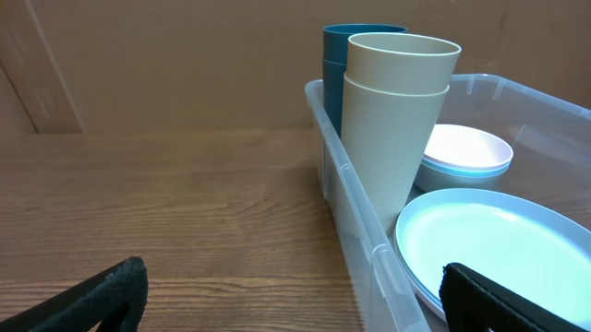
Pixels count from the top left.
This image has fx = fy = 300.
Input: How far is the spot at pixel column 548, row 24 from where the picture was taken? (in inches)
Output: The camera is 20.7 in from the spot at pixel column 548, row 24.
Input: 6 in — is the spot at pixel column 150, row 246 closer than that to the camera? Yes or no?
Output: no
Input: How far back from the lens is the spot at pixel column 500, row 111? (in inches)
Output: Estimated at 16.3 in.
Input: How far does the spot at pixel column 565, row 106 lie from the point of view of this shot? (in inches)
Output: That's 12.8 in.
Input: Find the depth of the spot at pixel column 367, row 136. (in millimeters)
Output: Somewhere near 262 mm.
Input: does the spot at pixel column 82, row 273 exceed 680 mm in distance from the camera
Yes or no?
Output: no
